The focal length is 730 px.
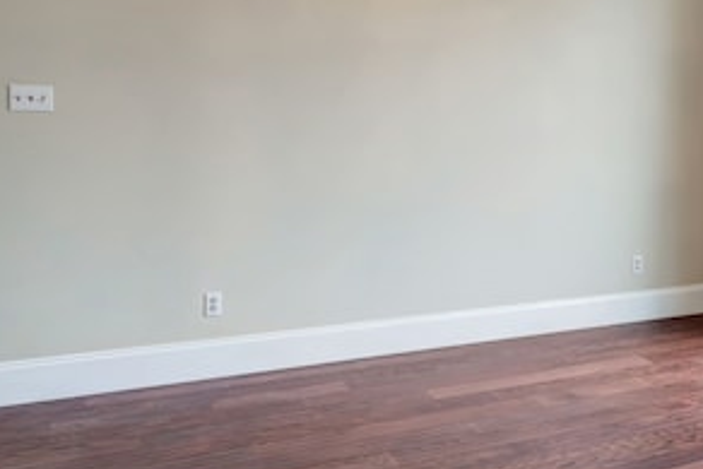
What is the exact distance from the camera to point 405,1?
4158 mm

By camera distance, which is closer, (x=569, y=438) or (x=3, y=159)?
(x=569, y=438)

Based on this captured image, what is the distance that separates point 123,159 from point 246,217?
644 mm

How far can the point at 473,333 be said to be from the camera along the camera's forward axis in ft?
14.7

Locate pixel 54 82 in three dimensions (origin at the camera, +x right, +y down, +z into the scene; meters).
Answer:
(-1.35, -0.73, 3.82)

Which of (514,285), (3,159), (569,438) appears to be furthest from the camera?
(514,285)

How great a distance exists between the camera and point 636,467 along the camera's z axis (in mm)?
2686

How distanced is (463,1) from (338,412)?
2410 mm

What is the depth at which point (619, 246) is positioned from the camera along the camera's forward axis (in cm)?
469

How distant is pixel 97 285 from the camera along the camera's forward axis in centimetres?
397

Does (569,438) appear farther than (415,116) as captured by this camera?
No

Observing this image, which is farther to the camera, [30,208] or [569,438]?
[30,208]

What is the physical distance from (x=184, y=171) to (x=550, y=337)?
7.64ft

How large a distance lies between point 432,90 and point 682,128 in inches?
73.5

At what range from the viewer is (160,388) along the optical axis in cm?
404

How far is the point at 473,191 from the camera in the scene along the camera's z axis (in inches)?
173

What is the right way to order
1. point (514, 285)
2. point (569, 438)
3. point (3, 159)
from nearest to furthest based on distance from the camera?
1. point (569, 438)
2. point (3, 159)
3. point (514, 285)

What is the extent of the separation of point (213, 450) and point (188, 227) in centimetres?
124

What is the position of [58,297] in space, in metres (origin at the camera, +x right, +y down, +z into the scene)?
(-1.33, 0.28, 3.94)

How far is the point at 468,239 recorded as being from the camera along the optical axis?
4.42 metres

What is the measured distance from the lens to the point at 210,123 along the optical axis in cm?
399

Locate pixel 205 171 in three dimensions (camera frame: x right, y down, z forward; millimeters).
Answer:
(-707, -333, 4014)

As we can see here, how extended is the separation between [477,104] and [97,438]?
2.55 meters
